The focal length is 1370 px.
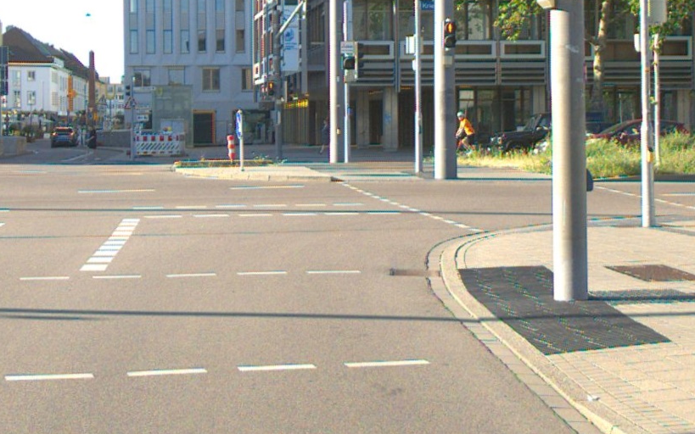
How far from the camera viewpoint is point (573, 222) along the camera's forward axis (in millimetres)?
19557

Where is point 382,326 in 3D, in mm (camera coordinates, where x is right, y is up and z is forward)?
(249, -760, 10086)

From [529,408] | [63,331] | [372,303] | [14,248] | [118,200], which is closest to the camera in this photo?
[529,408]

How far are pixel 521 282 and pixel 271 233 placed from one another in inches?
228

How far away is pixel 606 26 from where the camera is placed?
62.9m

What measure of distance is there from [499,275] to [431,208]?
888 centimetres

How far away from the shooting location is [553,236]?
17230mm

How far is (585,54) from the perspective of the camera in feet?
221

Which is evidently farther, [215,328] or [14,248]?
[14,248]

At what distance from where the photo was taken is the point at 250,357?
29.0 feet

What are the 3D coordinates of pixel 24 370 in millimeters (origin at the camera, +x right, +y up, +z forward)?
(-1955, -885, 8271)

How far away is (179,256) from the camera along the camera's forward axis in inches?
584

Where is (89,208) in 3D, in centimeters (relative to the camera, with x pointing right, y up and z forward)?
(-416, 12, 2200)

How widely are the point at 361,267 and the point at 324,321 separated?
3593mm

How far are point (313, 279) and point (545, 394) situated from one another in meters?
5.23

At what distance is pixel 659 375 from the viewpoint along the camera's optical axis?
814cm

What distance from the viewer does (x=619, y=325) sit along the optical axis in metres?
9.90

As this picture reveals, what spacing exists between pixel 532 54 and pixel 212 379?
198 ft

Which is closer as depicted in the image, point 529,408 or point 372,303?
point 529,408

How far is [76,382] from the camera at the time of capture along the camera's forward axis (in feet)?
25.8

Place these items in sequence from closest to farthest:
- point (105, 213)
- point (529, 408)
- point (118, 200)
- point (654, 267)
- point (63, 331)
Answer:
point (529, 408), point (63, 331), point (654, 267), point (105, 213), point (118, 200)

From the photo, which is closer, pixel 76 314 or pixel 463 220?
pixel 76 314

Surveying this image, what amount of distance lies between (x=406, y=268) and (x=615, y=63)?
55639 mm
